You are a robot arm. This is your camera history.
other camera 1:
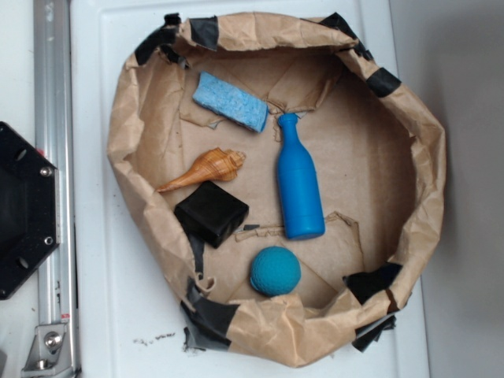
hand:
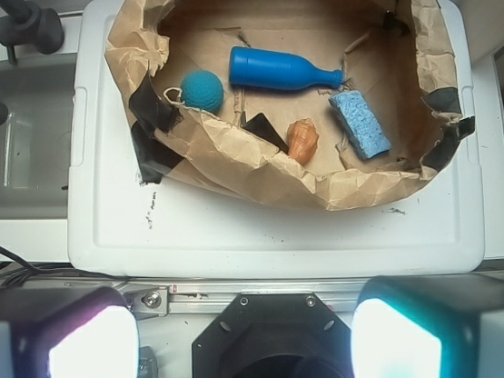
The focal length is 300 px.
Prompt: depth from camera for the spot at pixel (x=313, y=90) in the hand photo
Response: 30.5cm.

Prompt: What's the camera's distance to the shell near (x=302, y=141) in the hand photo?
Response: 27.6cm.

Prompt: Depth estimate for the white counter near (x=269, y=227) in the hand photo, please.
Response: 28.5cm.

